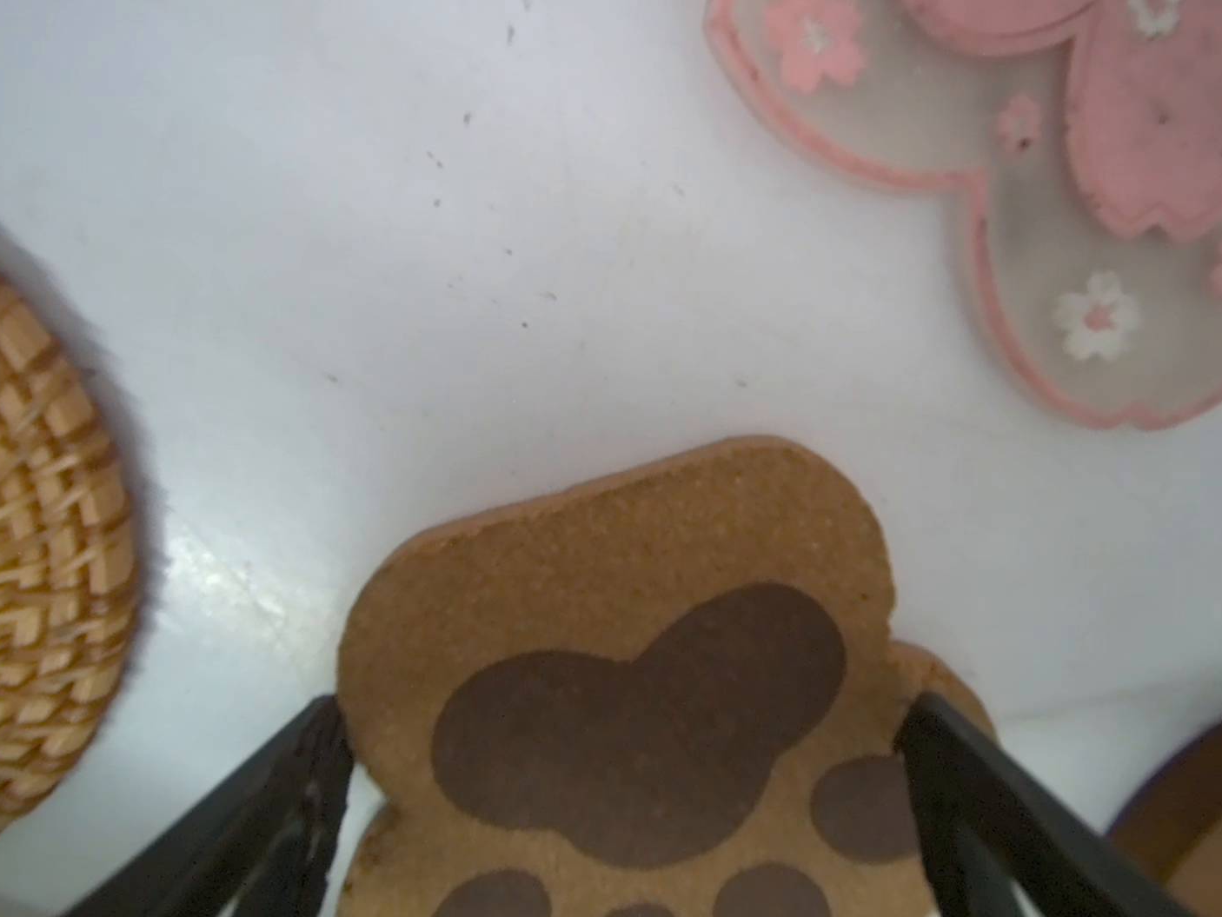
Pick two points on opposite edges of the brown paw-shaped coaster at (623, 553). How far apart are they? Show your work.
Physical span ≈ 10.5 cm
Edges: (337, 690), (970, 690)
Span in pixels = 970 − 337 = 633 px
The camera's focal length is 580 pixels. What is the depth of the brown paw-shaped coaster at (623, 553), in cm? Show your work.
Distance = focal length × physical span ÷ span in pixels = 580 × 10.5 ÷ 633 = 9.6 cm
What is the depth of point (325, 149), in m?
0.083
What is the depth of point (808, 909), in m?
0.104
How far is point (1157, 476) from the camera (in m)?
0.104
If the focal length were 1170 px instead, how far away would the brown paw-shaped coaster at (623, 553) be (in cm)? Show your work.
Distance = focal length × physical span ÷ span in pixels = 1170 × 10.5 ÷ 633 = 19.4 cm
